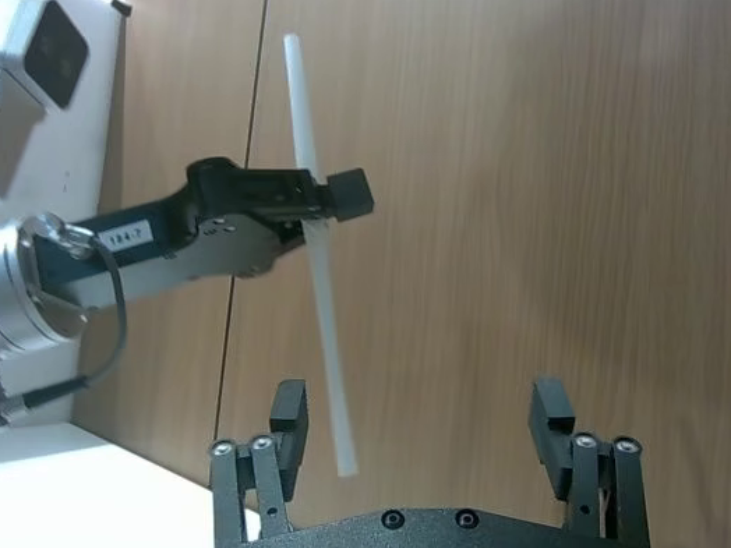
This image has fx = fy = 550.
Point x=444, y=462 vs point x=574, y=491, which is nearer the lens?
It's point x=574, y=491.
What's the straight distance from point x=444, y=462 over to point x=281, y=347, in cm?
They're about 22.2 cm apart.
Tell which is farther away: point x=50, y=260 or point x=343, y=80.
I'd go with point x=343, y=80.
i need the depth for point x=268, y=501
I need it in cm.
Looks like 13.8 cm.
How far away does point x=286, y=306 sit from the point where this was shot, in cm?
Approximately 58.9 cm.
